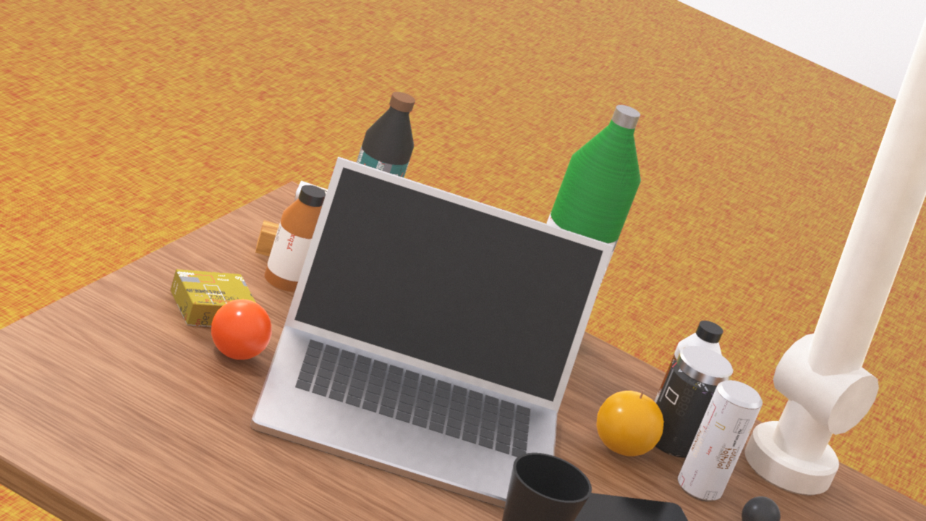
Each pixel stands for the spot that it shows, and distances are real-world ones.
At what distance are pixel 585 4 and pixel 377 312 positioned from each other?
14.493 ft

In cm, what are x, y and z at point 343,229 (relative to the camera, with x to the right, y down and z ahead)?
(-13.5, -3.6, 225.3)

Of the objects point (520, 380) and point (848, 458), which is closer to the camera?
point (520, 380)

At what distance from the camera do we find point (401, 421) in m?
2.16

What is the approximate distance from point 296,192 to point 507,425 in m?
0.51

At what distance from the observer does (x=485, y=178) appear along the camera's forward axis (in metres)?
5.05

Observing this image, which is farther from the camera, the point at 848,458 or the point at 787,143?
the point at 787,143

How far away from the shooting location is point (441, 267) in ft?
7.42

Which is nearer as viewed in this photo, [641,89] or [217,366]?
[217,366]

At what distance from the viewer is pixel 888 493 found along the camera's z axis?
2383mm

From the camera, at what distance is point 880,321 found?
5.03 m

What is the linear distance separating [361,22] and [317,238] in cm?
357.4

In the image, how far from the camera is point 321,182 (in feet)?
15.50

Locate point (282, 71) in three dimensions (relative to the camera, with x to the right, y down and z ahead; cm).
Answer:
(-47.7, -50.0, 525.3)

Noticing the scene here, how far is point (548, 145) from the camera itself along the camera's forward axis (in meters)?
5.38

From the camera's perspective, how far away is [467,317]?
2.27m

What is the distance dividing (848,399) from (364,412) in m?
0.56
